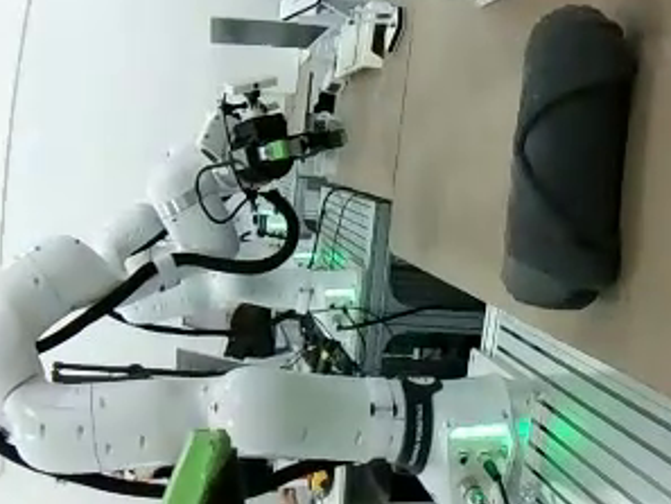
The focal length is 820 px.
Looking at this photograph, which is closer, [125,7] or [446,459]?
[446,459]

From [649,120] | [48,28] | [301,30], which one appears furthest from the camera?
[48,28]

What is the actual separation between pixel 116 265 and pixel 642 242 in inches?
32.21

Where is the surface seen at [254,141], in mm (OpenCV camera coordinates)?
(-114, -151, 1118)

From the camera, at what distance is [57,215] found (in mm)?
4162

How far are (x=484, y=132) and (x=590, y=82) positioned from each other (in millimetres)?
333

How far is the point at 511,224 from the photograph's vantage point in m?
0.56

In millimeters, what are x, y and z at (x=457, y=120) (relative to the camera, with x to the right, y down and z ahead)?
(141, -154, 944)

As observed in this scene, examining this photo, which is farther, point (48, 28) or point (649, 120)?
point (48, 28)

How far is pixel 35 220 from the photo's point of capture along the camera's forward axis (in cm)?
413.6

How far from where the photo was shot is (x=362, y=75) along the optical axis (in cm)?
277.9

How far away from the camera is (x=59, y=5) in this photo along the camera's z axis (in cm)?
414.0

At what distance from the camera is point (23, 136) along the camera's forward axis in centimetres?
411.4

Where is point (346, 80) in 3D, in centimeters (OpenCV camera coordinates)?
(3.3, -64.2, 303.1)

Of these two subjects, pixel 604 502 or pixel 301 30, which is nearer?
pixel 604 502

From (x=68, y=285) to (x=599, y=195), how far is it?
0.76m

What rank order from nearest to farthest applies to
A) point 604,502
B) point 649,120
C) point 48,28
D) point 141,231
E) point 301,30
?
point 649,120
point 604,502
point 141,231
point 301,30
point 48,28

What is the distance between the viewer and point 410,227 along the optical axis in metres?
1.11

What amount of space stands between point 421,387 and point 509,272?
515 millimetres

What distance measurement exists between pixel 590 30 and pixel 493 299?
0.33 meters

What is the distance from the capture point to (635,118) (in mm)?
535

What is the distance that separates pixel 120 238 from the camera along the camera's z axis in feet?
3.98

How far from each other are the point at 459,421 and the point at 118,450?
1.411ft
